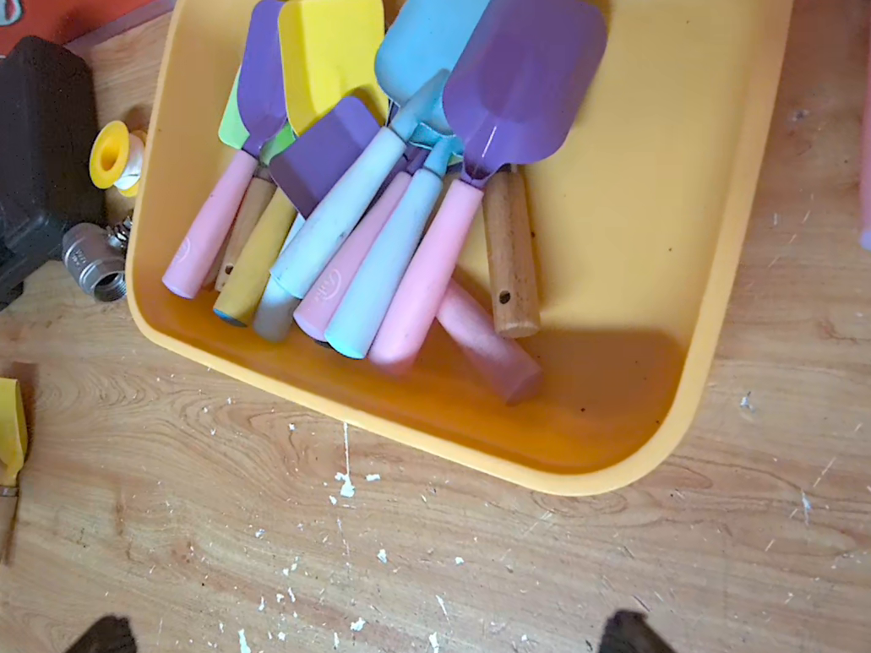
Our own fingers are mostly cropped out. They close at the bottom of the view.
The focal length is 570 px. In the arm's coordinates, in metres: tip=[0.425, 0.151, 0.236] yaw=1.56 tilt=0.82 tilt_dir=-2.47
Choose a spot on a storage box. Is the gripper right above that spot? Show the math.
Storage box: pixel (655, 179)
Where the gripper would land: (627, 493)
Error right in the image ≈ 0.021 m
Error up in the image ≈ 0.141 m
Image right, in the arm's axes = (cos(yaw), sin(yaw)) = (cos(1.56), sin(1.56)) = (0.011, 1.000)
Image up, in the arm's axes = (-sin(yaw), cos(yaw)) = (-1.000, 0.011)
Move = error right * image right + error up * image up = 0.021 * (0.011, 1.000) + 0.141 * (-1.000, 0.011) = (-0.141, 0.023) m
Goal = tip + move = (0.425, 0.151) + (-0.141, 0.023) = (0.284, 0.174) m
Distance to move = sqrt((-0.141)^2 + 0.023^2) = 0.143 m
Lined up (within 0.02 m)? 0.143 >= 0.02, so no
